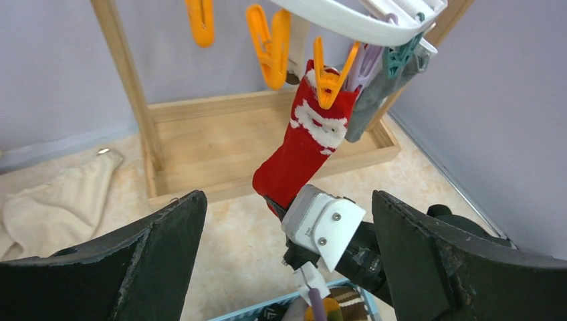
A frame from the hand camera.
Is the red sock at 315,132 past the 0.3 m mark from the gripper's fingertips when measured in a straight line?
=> Nope.
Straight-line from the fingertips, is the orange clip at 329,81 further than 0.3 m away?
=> Nope.
